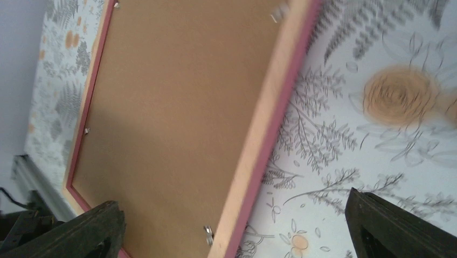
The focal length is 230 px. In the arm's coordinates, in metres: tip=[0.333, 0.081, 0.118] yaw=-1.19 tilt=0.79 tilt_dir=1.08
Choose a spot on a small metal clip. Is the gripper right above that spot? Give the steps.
Small metal clip: pixel (210, 236)
Spot straight below the gripper: (310, 188)
Error right in the picture: about -0.097 m
Error up in the picture: about -0.051 m
Picture right, in the arm's axes = (cos(yaw), sin(yaw)) = (cos(-1.19), sin(-1.19)) = (0.372, -0.928)
Picture up, in the arm's axes = (-sin(yaw), cos(yaw)) = (0.928, 0.372)
Move = error right * picture right + error up * picture up = -0.097 * (0.372, -0.928) + (-0.051) * (0.928, 0.372) = (-0.083, 0.071) m
New position = tip + move = (0.333, 0.081) + (-0.083, 0.071) = (0.250, 0.152) m
Distance to move = sqrt((-0.083)^2 + 0.071^2) = 0.109 m
Lined up (within 0.02 m)? 0.109 >= 0.02, so no
